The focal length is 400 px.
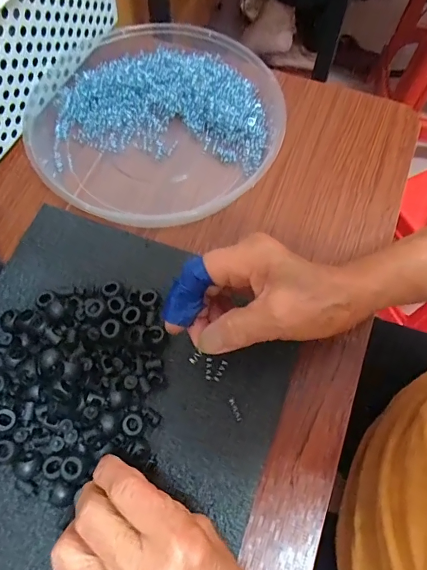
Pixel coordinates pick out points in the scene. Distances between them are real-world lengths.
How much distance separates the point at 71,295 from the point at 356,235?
0.251 metres

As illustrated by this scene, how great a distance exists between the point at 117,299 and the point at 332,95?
0.307 m

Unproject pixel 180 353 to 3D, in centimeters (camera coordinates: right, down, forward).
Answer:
(-2.5, 5.1, 30.2)

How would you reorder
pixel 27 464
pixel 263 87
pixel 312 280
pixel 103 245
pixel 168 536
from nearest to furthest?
pixel 168 536 → pixel 312 280 → pixel 27 464 → pixel 103 245 → pixel 263 87

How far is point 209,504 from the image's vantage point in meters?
0.267

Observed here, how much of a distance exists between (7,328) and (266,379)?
0.657 feet

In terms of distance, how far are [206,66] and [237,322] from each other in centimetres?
29.1

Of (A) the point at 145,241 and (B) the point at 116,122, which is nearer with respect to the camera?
(A) the point at 145,241

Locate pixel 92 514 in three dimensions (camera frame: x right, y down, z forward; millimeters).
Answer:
(-62, 117, 205)

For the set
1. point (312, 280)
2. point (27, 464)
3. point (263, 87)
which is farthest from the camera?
point (263, 87)

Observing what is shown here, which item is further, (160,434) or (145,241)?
(145,241)

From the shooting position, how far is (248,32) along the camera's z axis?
1052mm

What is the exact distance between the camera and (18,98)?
1.228 feet

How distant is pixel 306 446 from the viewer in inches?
11.25

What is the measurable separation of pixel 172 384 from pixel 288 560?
141 mm

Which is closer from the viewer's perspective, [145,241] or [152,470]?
[152,470]

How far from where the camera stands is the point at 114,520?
20.3cm

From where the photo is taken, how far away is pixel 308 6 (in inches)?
44.83

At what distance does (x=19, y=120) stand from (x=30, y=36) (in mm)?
73

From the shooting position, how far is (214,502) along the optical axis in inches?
10.50

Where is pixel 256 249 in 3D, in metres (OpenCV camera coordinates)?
(0.026, -0.021, 0.236)

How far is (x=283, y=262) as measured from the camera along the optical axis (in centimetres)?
23.4

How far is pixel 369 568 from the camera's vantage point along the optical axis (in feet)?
0.972
